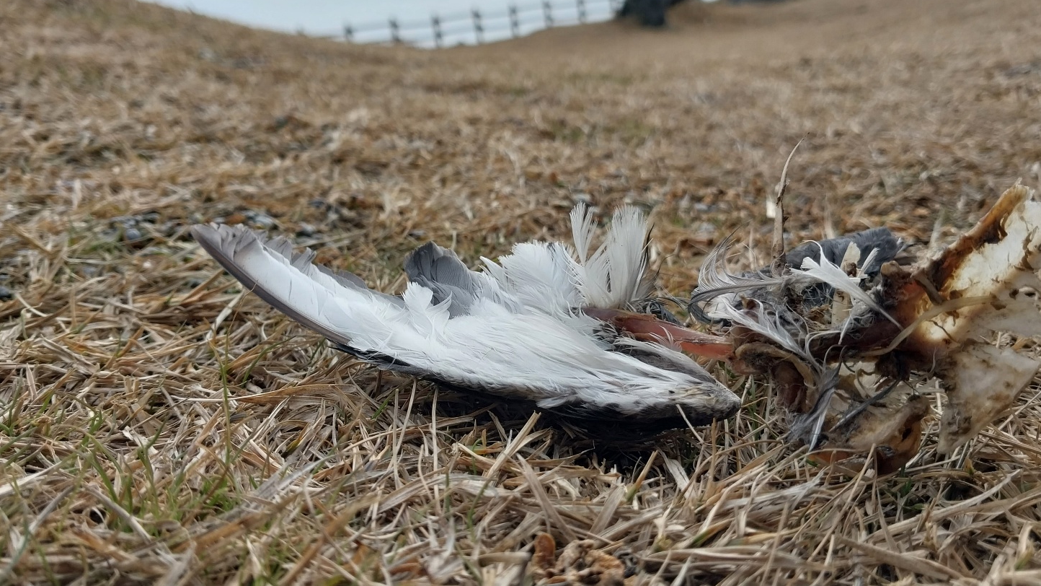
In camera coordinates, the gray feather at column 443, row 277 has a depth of 9.6in.
